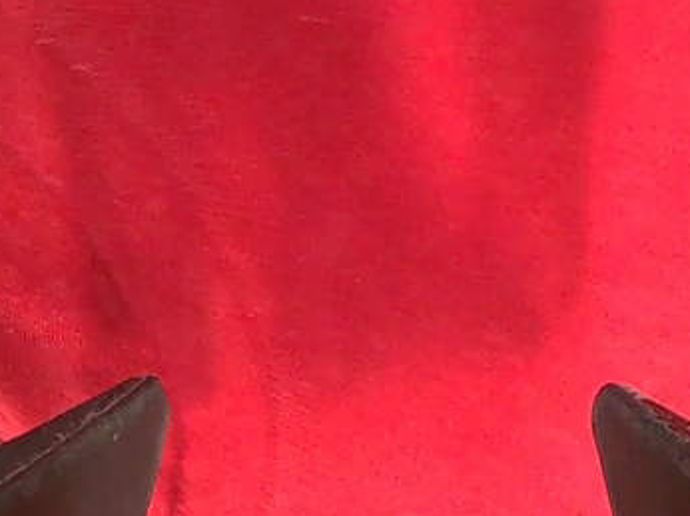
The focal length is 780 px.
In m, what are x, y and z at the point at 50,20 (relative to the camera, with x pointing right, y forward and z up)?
(-0.049, 0.136, 0.040)

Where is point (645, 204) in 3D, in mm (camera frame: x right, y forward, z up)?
(60, 154, 11)

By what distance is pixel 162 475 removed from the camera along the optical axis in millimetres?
174

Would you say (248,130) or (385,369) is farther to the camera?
(385,369)

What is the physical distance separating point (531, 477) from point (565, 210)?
0.219 feet

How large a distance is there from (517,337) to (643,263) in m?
0.030

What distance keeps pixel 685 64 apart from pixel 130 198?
0.349 ft

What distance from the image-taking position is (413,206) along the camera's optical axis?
152 mm

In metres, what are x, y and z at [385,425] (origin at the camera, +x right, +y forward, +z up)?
(0.009, 0.172, -0.037)

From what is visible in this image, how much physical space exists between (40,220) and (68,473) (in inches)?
2.35

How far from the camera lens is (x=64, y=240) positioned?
0.497 feet

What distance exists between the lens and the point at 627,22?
140mm

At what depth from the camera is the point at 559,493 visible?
0.182 m

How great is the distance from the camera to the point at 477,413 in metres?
0.171

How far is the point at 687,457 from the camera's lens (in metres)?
0.104

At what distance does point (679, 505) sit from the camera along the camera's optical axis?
10.5cm

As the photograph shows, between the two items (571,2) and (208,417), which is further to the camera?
(208,417)

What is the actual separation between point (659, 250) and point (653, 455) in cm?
5.6

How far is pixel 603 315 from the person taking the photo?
0.163 m

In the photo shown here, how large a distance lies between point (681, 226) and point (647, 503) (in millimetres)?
63

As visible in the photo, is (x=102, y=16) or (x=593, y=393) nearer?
(x=102, y=16)
